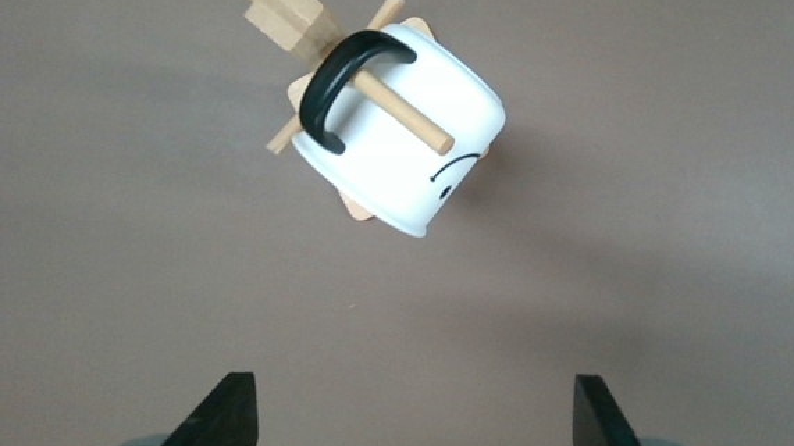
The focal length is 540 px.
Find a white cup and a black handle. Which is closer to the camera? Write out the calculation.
White cup: pixel (387, 170), depth ≈ 27.6 cm
Black handle: pixel (359, 47), depth ≈ 24.2 cm
Comparison: 24.2 < 27.6
Closer to the camera: black handle
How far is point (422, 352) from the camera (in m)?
0.57
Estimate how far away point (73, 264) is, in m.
0.58
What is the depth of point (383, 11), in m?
0.33
